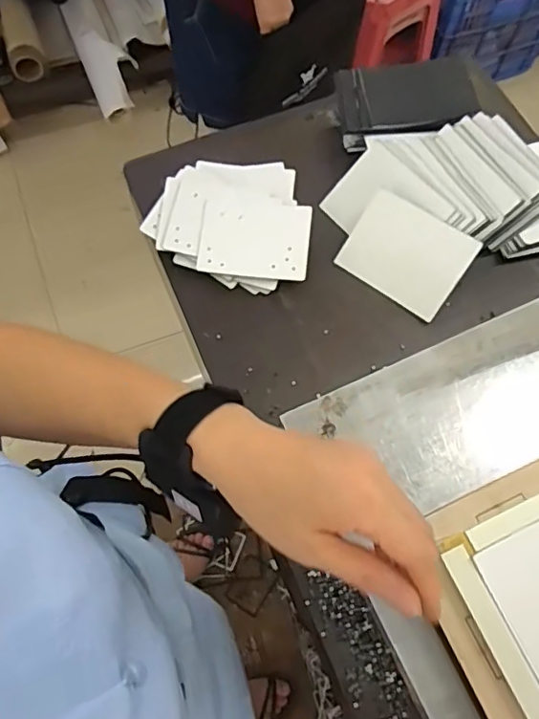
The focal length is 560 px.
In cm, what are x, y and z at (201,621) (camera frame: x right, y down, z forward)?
(-5.5, 21.3, 45.7)

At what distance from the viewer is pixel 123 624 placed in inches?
11.69

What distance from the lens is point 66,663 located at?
24.9cm

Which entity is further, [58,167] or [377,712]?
[58,167]

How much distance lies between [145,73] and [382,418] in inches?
61.63

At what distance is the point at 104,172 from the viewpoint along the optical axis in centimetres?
171.3

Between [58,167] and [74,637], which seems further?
[58,167]

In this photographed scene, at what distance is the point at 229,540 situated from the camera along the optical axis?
1.286 m

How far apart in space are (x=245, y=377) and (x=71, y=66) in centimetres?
150.6

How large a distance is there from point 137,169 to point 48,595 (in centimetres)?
43.0

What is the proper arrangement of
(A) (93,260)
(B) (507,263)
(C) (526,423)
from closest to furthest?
1. (C) (526,423)
2. (B) (507,263)
3. (A) (93,260)

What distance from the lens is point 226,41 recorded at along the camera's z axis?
1038 millimetres

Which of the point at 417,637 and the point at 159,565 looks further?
the point at 159,565

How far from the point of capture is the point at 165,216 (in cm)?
52.9

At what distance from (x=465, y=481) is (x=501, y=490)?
0.089 feet

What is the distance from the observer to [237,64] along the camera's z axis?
109.2cm

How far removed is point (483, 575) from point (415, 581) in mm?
131

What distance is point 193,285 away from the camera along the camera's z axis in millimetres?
535

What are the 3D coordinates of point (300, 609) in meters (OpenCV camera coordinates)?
(0.069, 0.557, 1.253)

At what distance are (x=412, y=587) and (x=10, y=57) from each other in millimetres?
1760

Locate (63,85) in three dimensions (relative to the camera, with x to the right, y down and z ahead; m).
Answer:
(-0.600, -0.798, 1.639)

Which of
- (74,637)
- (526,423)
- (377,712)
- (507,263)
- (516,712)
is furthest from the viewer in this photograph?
(507,263)

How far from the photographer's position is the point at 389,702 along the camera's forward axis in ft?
1.329
